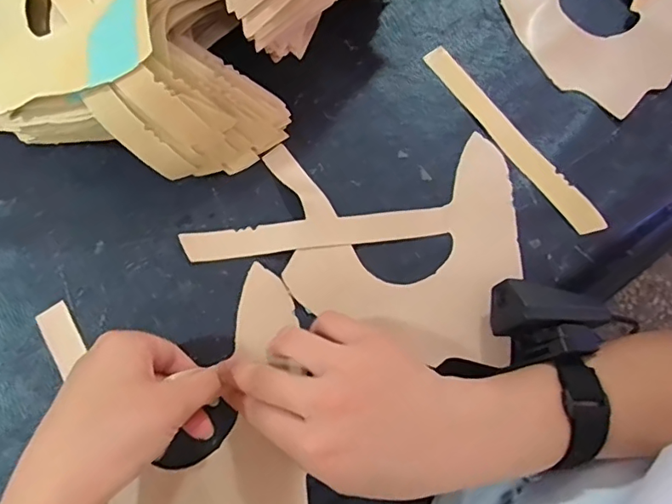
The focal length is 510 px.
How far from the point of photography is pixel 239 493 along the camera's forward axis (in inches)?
12.12

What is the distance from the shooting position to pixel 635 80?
0.37 m

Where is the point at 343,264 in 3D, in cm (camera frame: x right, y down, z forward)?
(0.5, 0.7, 34.3)

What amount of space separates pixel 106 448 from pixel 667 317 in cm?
115.0

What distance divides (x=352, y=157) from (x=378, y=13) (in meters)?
0.13

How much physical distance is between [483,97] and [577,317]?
17.5cm

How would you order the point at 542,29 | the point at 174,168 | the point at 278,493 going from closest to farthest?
the point at 278,493, the point at 174,168, the point at 542,29

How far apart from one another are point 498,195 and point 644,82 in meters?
0.15

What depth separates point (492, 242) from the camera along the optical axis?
1.124ft

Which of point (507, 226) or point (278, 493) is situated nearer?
point (278, 493)

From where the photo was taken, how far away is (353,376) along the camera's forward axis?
0.885 ft

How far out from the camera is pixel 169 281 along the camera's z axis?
346 millimetres

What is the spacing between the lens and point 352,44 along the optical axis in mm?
389

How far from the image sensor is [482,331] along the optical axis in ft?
1.08

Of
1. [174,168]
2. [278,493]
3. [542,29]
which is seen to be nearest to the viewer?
[278,493]

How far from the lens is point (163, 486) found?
31.1 cm

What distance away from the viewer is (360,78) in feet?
1.25

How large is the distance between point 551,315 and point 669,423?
0.283 ft

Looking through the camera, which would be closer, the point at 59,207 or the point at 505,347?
the point at 505,347

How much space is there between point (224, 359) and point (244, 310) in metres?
0.03

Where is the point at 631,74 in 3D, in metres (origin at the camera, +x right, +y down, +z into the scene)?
(0.224, -0.135, 0.368)

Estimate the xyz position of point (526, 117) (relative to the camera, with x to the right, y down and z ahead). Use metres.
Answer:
(0.143, -0.102, 0.371)

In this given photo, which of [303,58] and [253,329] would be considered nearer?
[253,329]
